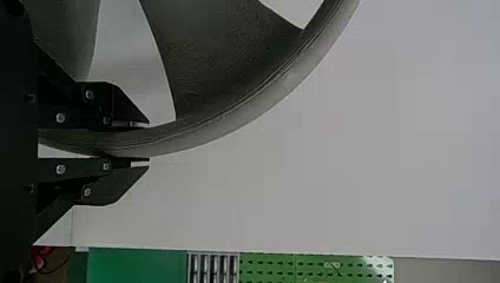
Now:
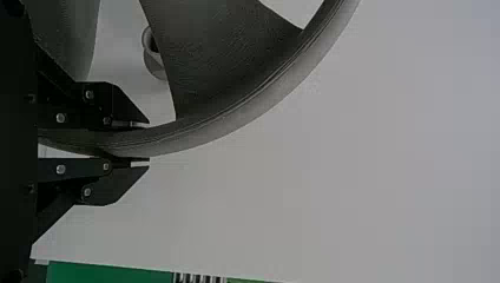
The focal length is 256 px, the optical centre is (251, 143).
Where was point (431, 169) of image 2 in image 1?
[446, 140]
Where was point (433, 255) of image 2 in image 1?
[451, 220]
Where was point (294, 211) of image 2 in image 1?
[320, 187]
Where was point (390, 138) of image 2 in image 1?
[407, 113]
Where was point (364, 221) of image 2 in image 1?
[387, 192]
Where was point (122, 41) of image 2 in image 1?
[145, 32]
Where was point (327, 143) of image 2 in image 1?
[348, 121]
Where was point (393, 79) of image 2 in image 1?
[407, 57]
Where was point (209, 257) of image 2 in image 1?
[242, 235]
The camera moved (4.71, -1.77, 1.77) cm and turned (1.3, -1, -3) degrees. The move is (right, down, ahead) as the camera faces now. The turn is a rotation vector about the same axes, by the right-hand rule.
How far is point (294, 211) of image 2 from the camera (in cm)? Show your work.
Match in image 1: (320, 187)
Lens distortion: small
Corrected for the turn = (320, 187) rotated by (-1.3, 1, 3) degrees = (323, 197)
Parallax in x = 323 - 294 = 29 px
Pixels from centre = 323 - 251 = 72 px
Depth = (focal length * move right - pixels from centre * move ahead) / parallax = (256 * 4.71 - 72 * 1.77) / 29 = (1205.76 - 127.44) / 29 = 1078.32 / 29 = 37.2 cm
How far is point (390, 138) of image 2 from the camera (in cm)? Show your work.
Match in image 1: (407, 113)
Lens distortion: small
Corrected for the turn = (407, 113) rotated by (-1.3, 1, 3) degrees = (414, 127)
Parallax in x = 414 - 390 = 24 px
Pixels from centre = 414 - 251 = 163 px
Depth = (focal length * move right - pixels from centre * move ahead) / parallax = (256 * 4.71 - 163 * 1.77) / 24 = (1205.76 - 288.51) / 24 = 917.25 / 24 = 38.2 cm
